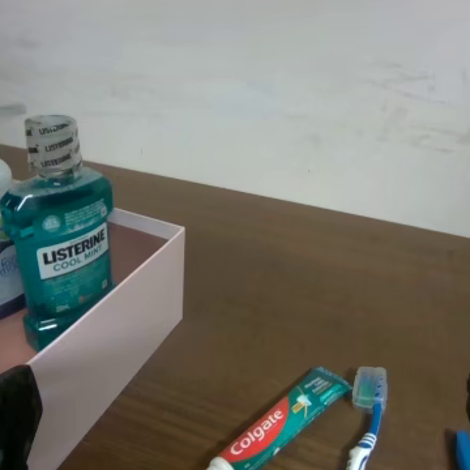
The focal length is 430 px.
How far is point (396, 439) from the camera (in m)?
0.29
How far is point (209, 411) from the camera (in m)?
0.30
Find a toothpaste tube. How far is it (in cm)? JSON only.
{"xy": [323, 385], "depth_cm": 31.1}
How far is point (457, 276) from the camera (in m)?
0.50
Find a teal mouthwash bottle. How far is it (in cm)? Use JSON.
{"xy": [56, 206], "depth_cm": 27.6}
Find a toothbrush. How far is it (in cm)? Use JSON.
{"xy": [370, 392], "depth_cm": 30.6}
